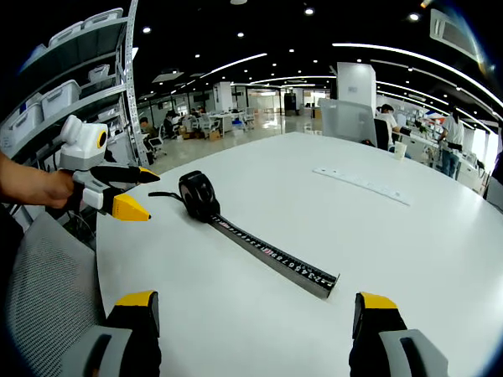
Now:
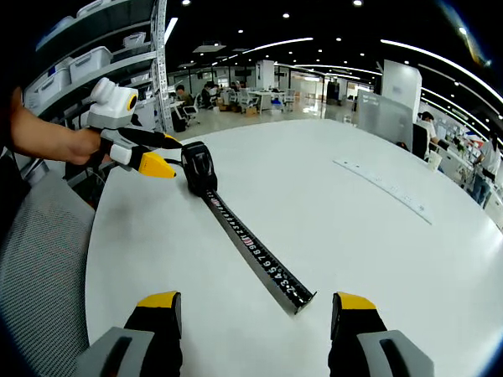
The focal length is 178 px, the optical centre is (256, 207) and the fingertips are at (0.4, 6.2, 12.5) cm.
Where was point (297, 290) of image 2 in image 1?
[323, 278]
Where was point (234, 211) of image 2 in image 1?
[244, 230]
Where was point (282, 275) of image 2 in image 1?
[307, 270]
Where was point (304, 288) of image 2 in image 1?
[328, 275]
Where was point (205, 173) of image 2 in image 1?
[208, 199]
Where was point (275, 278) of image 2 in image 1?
[303, 274]
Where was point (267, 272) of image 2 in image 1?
[294, 271]
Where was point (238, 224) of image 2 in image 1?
[253, 239]
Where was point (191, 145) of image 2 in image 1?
[190, 175]
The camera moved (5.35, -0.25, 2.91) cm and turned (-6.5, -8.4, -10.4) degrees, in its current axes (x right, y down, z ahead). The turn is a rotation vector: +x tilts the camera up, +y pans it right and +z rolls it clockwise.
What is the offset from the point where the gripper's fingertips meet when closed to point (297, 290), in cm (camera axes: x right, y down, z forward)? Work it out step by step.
Same point in image 1: (323, 278)
Lens distortion: too large to triangulate
Depth ~ 15.8 cm
Right of the camera ~ 4.0 cm
Down from the camera ~ 8.1 cm
Offset = (right, down, depth) - fingertips = (4.0, 8.1, 15.8) - (0.4, 6.2, 12.5) = (3.6, 1.9, 3.3) cm
Between the fingers? no
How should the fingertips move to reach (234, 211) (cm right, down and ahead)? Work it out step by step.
Same point in image 1: (244, 230)
Lens distortion: small
Without the rotation = (244, 230) rotated by (6.5, 8.4, 10.4) degrees = (268, 210)
Parallax in x = 268 - 234 = 34 px
Pixels from centre = 268 - 256 = 12 px
Depth = (focal length * move right - pixels from centre * move ahead) / parallax = (178 * 5.35 - 12 * 2.91) / 34 = (952.3 - 34.92) / 34 = 917.38 / 34 = 27.0 cm
Right of the camera = (x - centre x) * depth / focal length = (234 - 256) * 27.0 / 178 = -3.3 cm
Down from the camera = (y - centre y) * depth / focal length = (211 - 207) * 27.0 / 178 = 0.6 cm
Offset = (right, down, depth) - fingertips = (-3.3, 0.6, 27.0) - (0.4, 6.2, 12.5) = (-3.7, -5.6, 14.5) cm
Between the fingers? no
